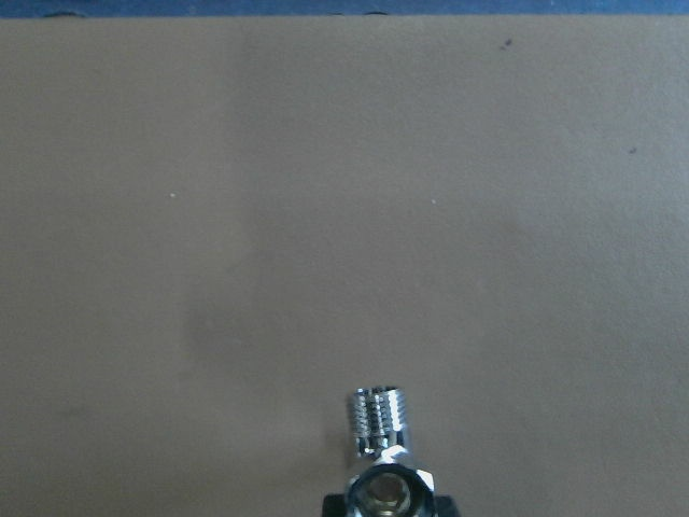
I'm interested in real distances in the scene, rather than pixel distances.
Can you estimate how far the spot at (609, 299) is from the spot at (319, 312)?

11.4 cm

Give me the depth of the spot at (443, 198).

19.9 cm

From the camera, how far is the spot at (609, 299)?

19.4 cm

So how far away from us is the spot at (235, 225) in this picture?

20.4 cm

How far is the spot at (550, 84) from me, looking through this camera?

19.9 cm

